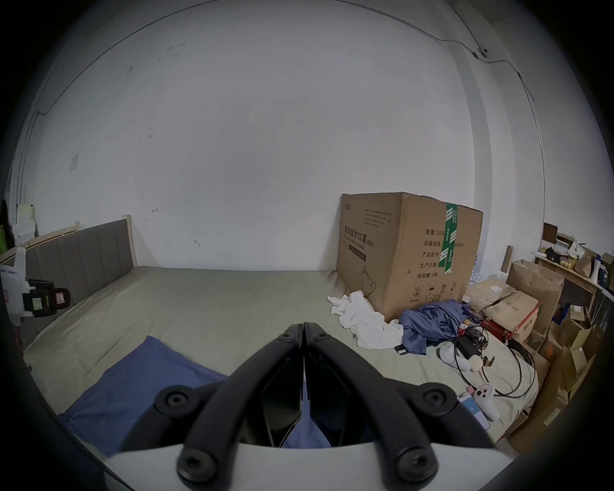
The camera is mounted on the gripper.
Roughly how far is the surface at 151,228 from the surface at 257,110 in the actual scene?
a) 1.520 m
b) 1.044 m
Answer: b)
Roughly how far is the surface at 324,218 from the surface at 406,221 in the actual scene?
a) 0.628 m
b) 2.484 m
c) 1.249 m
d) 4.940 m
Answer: a)
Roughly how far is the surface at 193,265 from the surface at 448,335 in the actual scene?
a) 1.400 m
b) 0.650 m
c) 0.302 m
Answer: a)
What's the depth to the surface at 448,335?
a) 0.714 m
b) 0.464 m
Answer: b)
